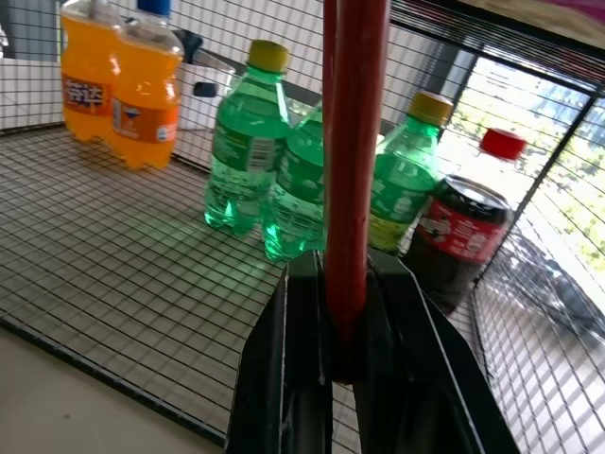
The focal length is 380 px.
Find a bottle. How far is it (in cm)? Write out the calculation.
Pixel: (250, 131)
Edge pixels: (236, 233), (264, 40)
Apparent size = sqrt((264 - 236)**2 + (233 - 40)**2) = 195 px
Physical size ~ 16.1 cm
Depth = focal length * physical size / apparent size = 380 * 16.1 / 195 = 31.4 cm
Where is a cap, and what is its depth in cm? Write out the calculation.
Pixel: (267, 56)
Edge pixels: (250, 51), (287, 61)
Apparent size = sqrt((287 - 250)**2 + (61 - 51)**2) = 38 px
Physical size ~ 3.0 cm
Depth = focal length * physical size / apparent size = 380 * 3.0 / 38 = 30.0 cm
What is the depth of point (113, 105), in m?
0.37
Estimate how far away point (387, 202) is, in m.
0.30
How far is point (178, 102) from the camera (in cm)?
37.3
